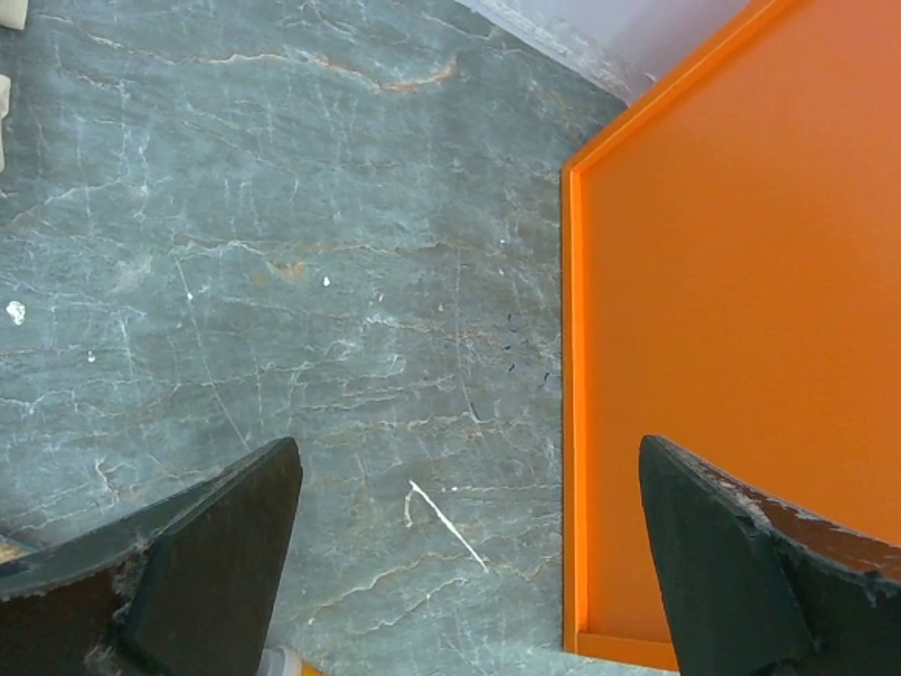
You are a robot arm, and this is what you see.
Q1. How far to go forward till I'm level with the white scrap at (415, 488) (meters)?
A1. 0.086 meters.

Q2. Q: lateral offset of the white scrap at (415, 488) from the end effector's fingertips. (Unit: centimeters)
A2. Best guess: 3.0 centimeters to the left.

